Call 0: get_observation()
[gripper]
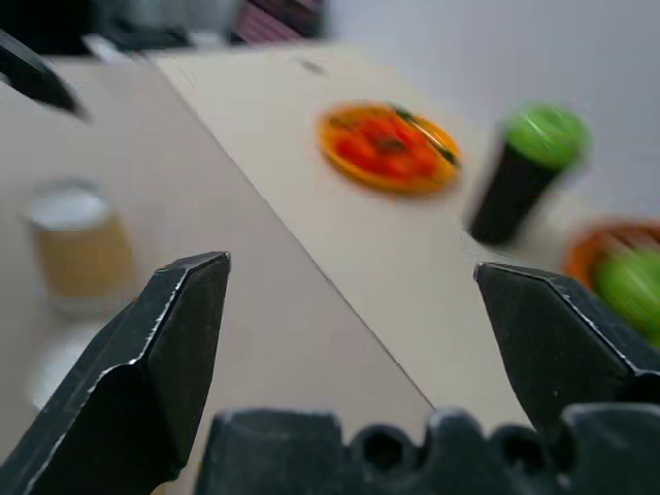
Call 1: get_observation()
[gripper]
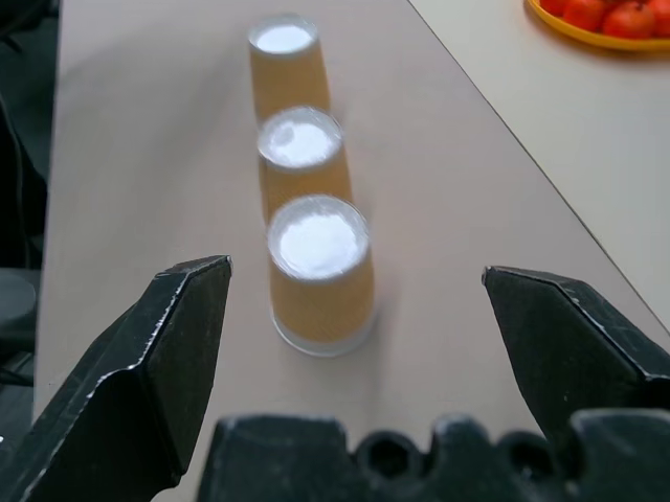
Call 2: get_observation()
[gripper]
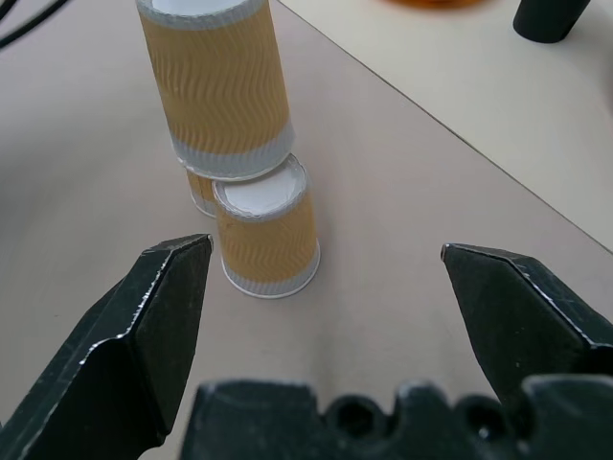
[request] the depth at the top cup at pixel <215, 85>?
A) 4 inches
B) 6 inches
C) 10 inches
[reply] B) 6 inches
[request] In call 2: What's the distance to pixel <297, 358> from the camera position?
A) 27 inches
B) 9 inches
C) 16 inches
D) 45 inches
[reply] B) 9 inches
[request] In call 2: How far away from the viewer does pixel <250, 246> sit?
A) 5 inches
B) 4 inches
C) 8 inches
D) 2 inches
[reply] C) 8 inches
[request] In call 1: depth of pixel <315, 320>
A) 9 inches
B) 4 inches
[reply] A) 9 inches
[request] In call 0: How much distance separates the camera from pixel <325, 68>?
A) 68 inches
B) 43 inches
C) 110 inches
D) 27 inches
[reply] D) 27 inches
